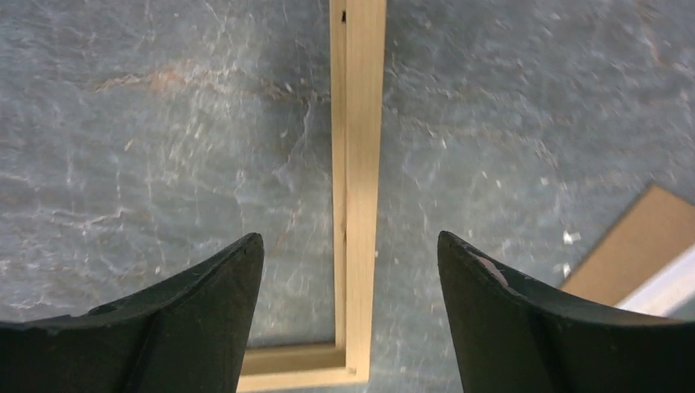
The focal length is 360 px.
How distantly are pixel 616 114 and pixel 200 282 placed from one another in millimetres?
206

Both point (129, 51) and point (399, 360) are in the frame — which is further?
point (399, 360)

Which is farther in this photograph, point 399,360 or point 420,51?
point 399,360

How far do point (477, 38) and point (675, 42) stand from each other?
0.098 m

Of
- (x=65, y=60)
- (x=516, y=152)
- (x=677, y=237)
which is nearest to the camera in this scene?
(x=65, y=60)

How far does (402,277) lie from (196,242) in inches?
4.64

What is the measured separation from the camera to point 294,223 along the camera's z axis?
18.9 cm

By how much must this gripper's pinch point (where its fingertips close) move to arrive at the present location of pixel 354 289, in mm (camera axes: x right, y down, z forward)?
(3, 33, 50)

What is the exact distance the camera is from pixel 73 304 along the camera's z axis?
19.8 centimetres

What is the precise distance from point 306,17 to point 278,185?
78 millimetres

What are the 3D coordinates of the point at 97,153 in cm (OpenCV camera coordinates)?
(-11.9, -2.1, 16.3)

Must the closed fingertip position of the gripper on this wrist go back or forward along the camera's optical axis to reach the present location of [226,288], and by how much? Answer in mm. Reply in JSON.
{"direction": "back", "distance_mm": 44}

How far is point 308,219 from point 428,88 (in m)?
0.089

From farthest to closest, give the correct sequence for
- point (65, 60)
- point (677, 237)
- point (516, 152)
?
point (677, 237) → point (516, 152) → point (65, 60)

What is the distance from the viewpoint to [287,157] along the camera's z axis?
0.173 m

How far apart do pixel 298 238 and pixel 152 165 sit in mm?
80

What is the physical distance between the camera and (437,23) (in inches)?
6.03

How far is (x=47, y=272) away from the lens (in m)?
0.188

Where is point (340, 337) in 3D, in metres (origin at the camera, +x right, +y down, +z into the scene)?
(-0.008, 0.090, 0.227)

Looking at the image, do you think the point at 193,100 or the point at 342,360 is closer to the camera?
the point at 193,100

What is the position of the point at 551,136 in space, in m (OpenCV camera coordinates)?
(0.102, -0.032, 0.182)

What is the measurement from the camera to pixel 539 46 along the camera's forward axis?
16.1 cm

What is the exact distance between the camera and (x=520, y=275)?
0.320ft

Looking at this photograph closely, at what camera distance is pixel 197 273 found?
9.9cm

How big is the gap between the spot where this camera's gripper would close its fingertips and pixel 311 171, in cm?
4.6

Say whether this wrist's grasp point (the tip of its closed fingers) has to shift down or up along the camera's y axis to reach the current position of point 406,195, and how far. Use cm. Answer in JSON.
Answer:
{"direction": "up", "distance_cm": 2.0}

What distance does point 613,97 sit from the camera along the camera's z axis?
176mm
